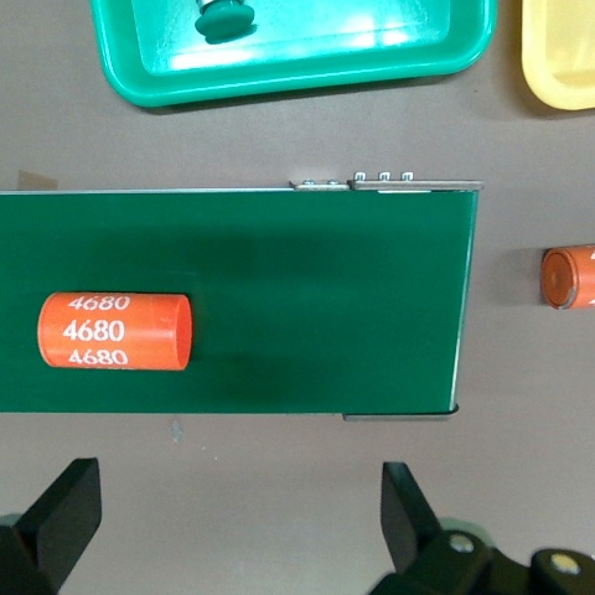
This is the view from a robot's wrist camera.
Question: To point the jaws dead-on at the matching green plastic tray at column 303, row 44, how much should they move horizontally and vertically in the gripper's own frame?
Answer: 3.0 centimetres to the right, 21.3 centimetres up

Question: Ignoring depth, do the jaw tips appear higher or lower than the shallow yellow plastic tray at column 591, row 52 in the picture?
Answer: lower

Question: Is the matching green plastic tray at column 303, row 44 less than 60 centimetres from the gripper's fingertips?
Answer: yep

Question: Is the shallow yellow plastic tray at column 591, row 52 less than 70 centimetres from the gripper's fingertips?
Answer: yep

